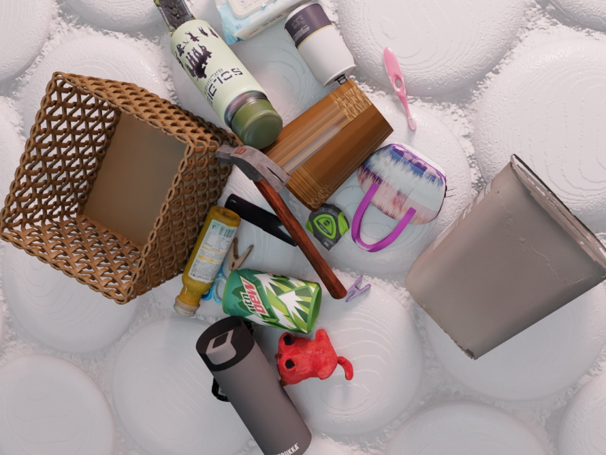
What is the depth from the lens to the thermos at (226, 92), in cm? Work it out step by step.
Edge pixels: (180, 25), (272, 144)
True span parallel to the image plane ≈ 22.1 cm
Span in pixels = sqrt((272 - 180)^2 + (144 - 25)^2) = 150 px
Focal length ≈ 620 px
Distance = focal length * true span / span in pixels = 620 * 22.1 / 150 = 91.3 cm
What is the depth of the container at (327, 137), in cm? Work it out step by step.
Edge pixels: (285, 187), (375, 107)
True span parallel to the image plane ≈ 17.8 cm
Span in pixels = sqrt((375 - 285)^2 + (187 - 107)^2) = 120 px
Distance = focal length * true span / span in pixels = 620 * 17.8 / 120 = 92.0 cm
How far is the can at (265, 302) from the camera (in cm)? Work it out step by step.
Edge pixels: (224, 288), (320, 309)
True span parallel to the image plane ≈ 15.6 cm
Span in pixels = sqrt((320 - 224)^2 + (309 - 288)^2) = 98 px
Distance = focal length * true span / span in pixels = 620 * 15.6 / 98 = 98.7 cm
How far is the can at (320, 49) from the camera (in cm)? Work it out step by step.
Edge pixels: (296, 8), (343, 82)
True span parallel to the image plane ≈ 13.0 cm
Span in pixels = sqrt((343 - 296)^2 + (82 - 8)^2) = 88 px
Distance = focal length * true span / span in pixels = 620 * 13.0 / 88 = 91.6 cm
